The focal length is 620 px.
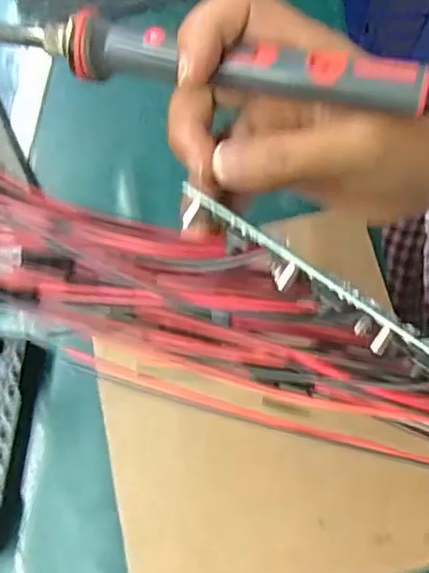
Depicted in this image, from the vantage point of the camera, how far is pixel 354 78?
8.47 inches

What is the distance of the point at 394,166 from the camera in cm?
23.0

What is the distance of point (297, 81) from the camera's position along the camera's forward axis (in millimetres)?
223

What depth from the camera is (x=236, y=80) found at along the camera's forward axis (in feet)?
0.75

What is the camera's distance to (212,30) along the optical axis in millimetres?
216

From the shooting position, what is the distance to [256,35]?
0.22 metres

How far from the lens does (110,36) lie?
0.23 metres

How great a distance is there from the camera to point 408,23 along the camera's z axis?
1.04m
